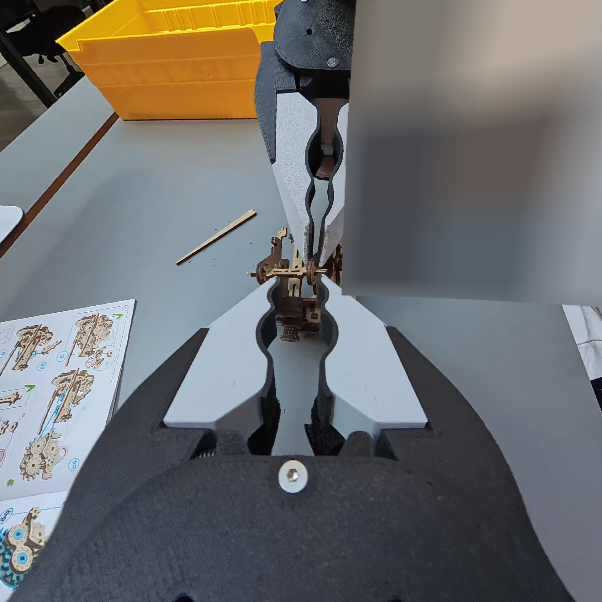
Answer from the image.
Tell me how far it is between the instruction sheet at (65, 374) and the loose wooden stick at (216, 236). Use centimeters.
18.5 cm
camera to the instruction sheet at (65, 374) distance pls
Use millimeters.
221 mm
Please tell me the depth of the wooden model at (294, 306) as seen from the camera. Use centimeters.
15.2 cm
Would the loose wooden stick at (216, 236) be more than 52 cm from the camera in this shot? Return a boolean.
false
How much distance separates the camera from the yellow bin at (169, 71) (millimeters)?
346 mm
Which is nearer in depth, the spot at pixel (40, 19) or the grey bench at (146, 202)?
the grey bench at (146, 202)
